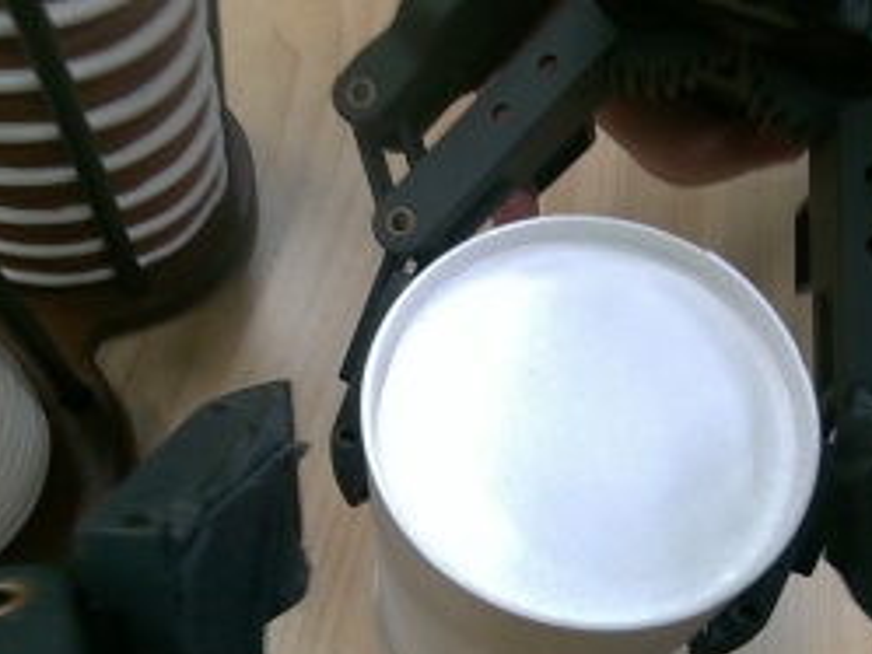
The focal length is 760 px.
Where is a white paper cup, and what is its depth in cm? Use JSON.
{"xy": [593, 435], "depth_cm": 8.5}
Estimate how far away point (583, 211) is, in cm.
27.8
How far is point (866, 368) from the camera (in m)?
0.112
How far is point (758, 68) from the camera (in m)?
0.116
